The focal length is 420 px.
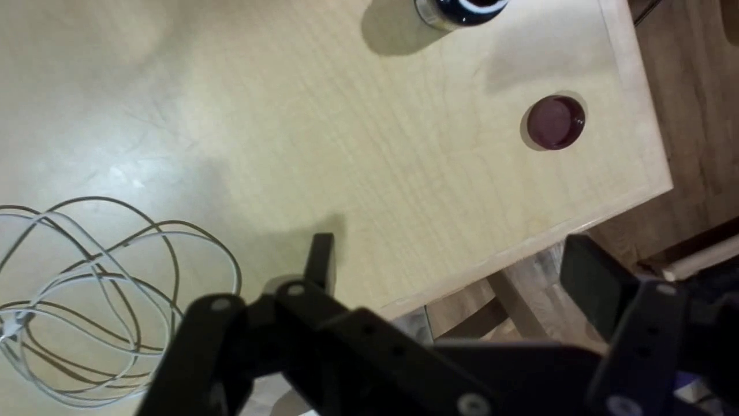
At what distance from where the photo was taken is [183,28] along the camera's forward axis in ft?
0.942

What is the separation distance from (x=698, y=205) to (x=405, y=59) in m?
1.338

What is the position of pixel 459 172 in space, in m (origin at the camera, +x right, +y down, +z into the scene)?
(0.069, -0.029, 0.336)

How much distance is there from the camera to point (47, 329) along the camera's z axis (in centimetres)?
36.2

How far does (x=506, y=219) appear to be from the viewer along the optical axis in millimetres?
353

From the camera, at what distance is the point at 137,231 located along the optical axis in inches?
13.25

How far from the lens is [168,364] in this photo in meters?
0.087

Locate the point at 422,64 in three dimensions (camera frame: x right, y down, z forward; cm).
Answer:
(3.6, -10.4, 30.5)

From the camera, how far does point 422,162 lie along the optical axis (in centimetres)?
33.1

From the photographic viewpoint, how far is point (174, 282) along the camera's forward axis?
0.355 meters

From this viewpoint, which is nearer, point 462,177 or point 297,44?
point 297,44

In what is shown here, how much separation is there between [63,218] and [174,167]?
98 mm

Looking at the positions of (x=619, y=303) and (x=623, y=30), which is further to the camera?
(x=623, y=30)

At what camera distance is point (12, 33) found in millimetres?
281

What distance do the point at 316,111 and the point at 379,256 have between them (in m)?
0.130

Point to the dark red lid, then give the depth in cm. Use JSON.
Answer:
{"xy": [554, 122], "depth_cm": 32.4}

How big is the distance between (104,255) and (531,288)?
3.928 feet

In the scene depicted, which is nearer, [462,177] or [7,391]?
[462,177]
